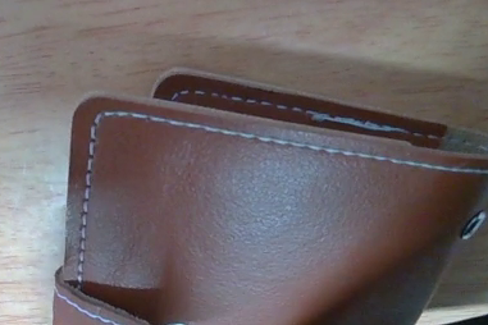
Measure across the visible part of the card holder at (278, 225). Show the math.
Physical size ≈ 7.8 cm
Opposite edges: (65, 259), (427, 299)
Apparent size = √((427 − 65)² + (299 − 259)²) = 364 px
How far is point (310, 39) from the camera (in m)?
0.090
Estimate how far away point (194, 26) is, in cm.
8.9
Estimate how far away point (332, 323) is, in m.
0.108
